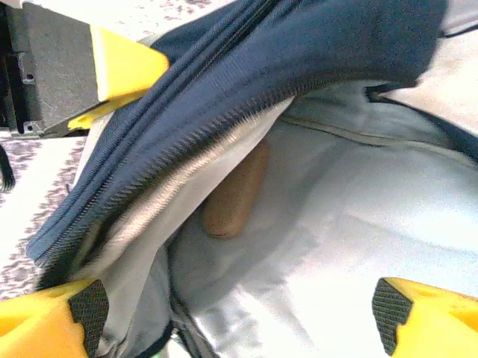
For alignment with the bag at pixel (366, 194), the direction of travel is right.
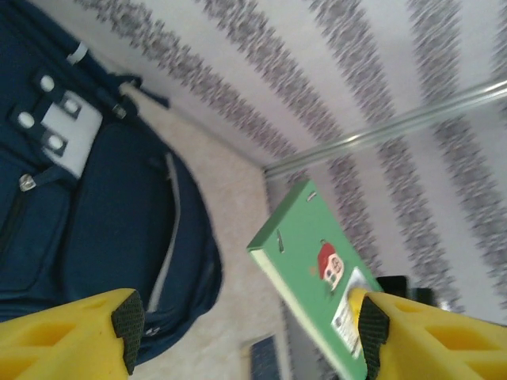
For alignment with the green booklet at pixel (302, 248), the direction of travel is right.
